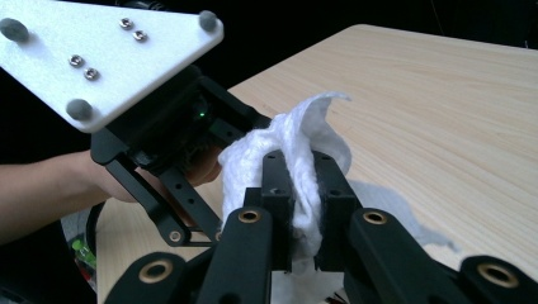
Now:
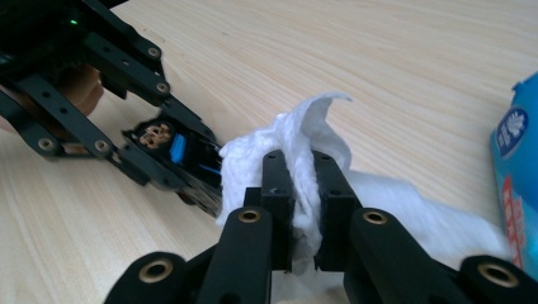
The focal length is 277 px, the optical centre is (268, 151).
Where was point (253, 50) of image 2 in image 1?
[362, 129]
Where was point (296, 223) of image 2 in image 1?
moved
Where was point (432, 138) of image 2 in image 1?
out of view
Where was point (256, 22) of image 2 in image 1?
[364, 101]
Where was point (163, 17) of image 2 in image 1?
[278, 93]
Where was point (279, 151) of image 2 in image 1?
moved
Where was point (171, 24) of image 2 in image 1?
[286, 101]
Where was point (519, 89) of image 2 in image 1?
out of view
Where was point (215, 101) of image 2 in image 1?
hidden
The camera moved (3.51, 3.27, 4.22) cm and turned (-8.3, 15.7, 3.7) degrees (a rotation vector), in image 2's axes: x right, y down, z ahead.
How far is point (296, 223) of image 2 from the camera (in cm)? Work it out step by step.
In image 1: it moved, so can't triangulate
Depth by eye ≈ 7.8 cm
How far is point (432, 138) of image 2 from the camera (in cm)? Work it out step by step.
In image 1: out of view, so can't triangulate
Depth by eye ≈ 20.5 cm
